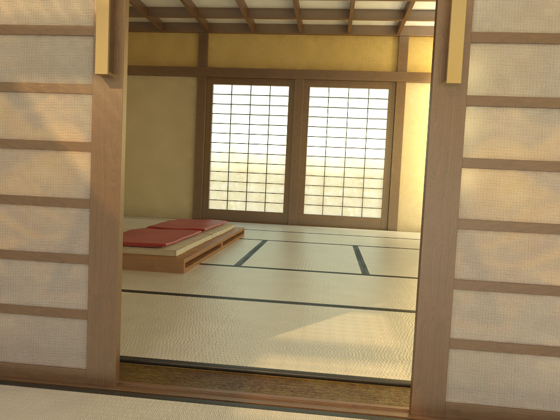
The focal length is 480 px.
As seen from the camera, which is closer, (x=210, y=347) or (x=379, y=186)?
(x=210, y=347)

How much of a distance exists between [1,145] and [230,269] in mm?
2228

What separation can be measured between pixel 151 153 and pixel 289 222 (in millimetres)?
2463

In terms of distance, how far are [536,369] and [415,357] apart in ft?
1.16

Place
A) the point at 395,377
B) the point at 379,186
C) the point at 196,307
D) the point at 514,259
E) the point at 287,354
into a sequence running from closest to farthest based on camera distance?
1. the point at 514,259
2. the point at 395,377
3. the point at 287,354
4. the point at 196,307
5. the point at 379,186

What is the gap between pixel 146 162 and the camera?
25.3 feet

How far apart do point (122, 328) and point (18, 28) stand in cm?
127

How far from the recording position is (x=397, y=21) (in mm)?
6967

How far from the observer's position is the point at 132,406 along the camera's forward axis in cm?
144

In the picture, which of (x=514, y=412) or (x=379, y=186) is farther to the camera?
(x=379, y=186)

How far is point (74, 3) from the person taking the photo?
1.52m

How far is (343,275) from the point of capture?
360cm

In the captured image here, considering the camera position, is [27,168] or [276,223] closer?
[27,168]

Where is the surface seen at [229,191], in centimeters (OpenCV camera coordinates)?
(-79, -30, 762)

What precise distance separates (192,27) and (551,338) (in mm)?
7147

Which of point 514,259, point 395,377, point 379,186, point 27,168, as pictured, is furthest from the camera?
point 379,186

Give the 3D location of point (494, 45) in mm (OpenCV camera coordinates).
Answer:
(616, -473, 1396)

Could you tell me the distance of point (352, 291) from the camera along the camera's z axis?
10.2 feet

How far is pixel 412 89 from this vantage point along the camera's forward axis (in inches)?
285

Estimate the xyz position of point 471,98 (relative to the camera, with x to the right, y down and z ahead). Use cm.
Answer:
(56, -32, 141)

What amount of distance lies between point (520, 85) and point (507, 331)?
720 millimetres

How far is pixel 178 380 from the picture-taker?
166 centimetres

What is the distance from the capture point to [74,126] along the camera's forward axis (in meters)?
1.54
